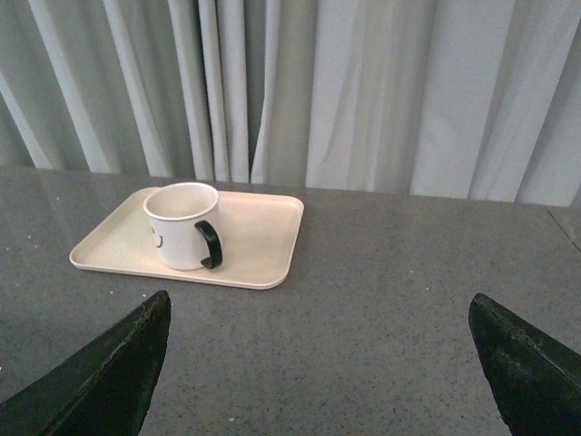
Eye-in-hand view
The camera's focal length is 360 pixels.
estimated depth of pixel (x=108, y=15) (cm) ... 56
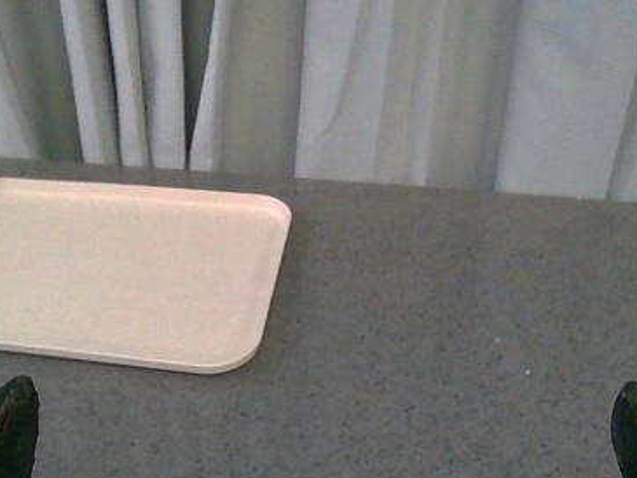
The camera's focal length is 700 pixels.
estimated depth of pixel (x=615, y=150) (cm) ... 62
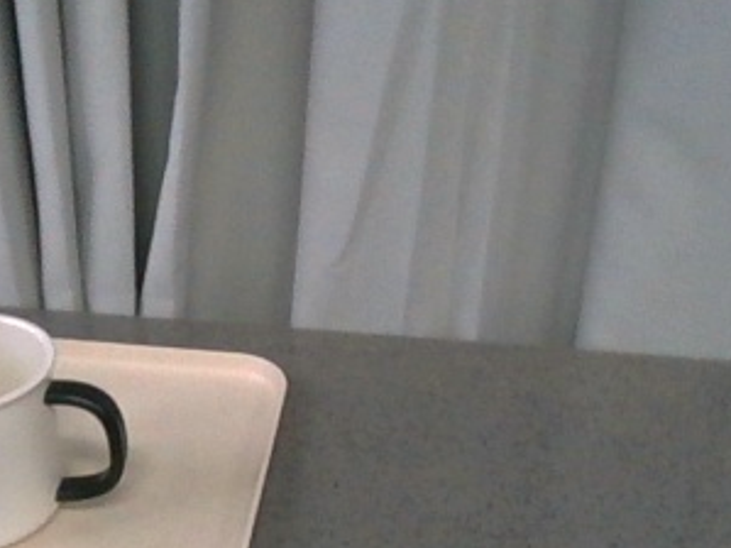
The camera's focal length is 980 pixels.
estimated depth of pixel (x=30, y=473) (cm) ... 43
